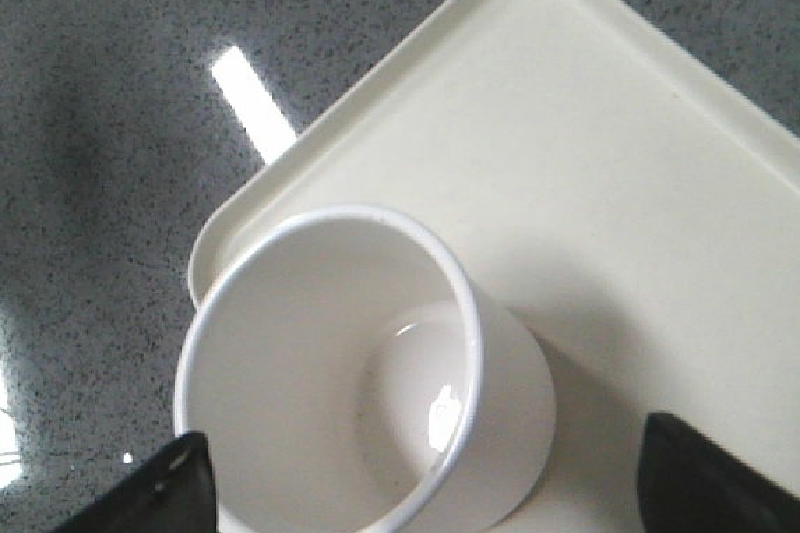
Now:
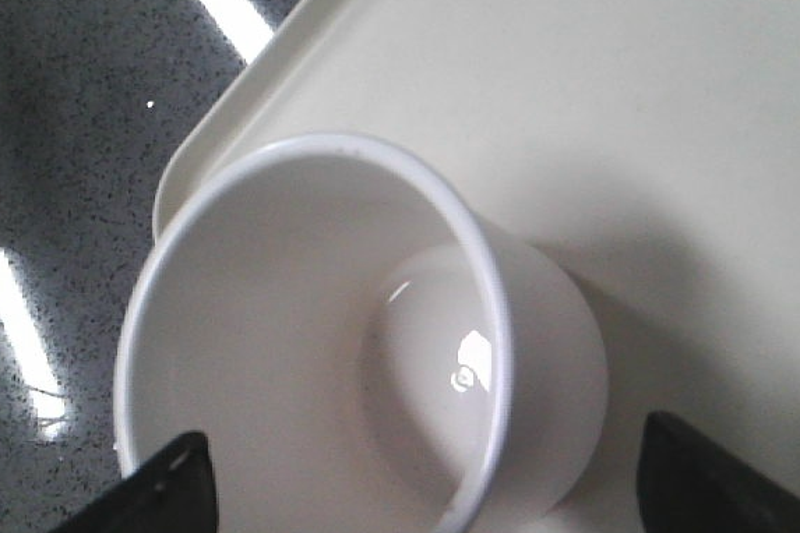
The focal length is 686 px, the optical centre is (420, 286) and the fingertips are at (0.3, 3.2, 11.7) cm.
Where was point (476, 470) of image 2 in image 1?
[440, 463]
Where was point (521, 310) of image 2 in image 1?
[492, 351]
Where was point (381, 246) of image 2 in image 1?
[386, 296]
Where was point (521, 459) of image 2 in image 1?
[480, 465]
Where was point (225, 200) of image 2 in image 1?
[277, 247]
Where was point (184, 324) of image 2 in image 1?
[231, 339]
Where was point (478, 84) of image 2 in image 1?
[471, 181]
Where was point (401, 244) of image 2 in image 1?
[401, 299]
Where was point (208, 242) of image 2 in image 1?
[259, 277]
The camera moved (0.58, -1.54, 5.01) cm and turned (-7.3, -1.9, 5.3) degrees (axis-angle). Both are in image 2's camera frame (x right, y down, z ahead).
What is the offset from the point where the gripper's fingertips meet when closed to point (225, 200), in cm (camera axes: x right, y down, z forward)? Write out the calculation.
In image 1: (277, 247)
Lens distortion: small
With the camera's turn undone = (277, 247) rotated by (7.3, 1.9, -5.3) degrees = (292, 171)
Disparity in x = 292 − 225 = 67 px
Pixels from centre = 292 − 420 = -128 px
Depth = (focal length × move right − pixels from centre × move ahead) / disparity = (686 × 0.58 − (-128) × 5.01) / 67 = (397.88 − (-641.28)) / 67 = 1039.16 / 67 = 15.5 cm
Right of the camera = (x − centre x) × depth / focal length = (225 − 420) × 15.5 / 686 = -4.4 cm
Down from the camera = (y − centre y) × depth / focal length = (200 − 286) × 15.5 / 686 = -1.9 cm
Offset = (right, down, depth) − fingertips = (-4.4, -1.9, 15.5) − (0.3, 3.2, 11.7) = (-4.7, -5.1, 3.8) cm
Would the fingertips close on that exact spot? no
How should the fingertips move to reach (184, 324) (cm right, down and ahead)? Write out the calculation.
In image 1: (231, 339)
Lens distortion: small
With the camera's turn undone = (231, 339) rotated by (7.3, 1.9, -5.3) degrees = (257, 267)
Disparity in x = 257 − 184 = 73 px
Pixels from centre = 257 − 420 = -163 px
Depth = (focal length × move right − pixels from centre × move ahead) / disparity = (686 × 0.58 − (-163) × 5.01) / 73 = (397.88 − (-816.63)) / 73 = 1214.51 / 73 = 16.6 cm
Right of the camera = (x − centre x) × depth / focal length = (184 − 420) × 16.6 / 686 = -5.7 cm
Down from the camera = (y − centre y) × depth / focal length = (324 − 286) × 16.6 / 686 = 0.9 cm
Offset = (right, down, depth) − fingertips = (-5.7, 0.9, 16.6) − (0.3, 3.2, 11.7) = (-6.0, -2.3, 4.9) cm
Would the fingertips close on that exact spot? no
